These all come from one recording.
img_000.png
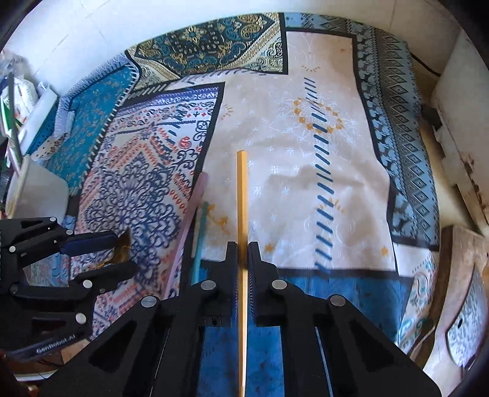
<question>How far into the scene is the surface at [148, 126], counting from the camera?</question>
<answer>0.193 meters</answer>
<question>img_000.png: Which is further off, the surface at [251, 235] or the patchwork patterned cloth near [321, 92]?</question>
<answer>The patchwork patterned cloth near [321, 92]</answer>
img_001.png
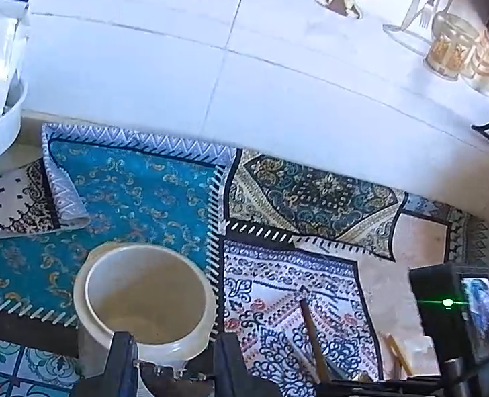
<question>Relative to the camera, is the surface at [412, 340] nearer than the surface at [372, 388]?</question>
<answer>No</answer>
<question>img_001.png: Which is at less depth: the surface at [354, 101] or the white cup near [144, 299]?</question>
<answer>The white cup near [144, 299]</answer>
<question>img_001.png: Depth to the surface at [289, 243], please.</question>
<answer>0.483 meters</answer>
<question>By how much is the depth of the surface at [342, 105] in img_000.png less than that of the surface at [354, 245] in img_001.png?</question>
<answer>0.355 meters</answer>
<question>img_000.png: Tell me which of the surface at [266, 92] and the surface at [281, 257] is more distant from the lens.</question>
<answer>The surface at [266, 92]</answer>
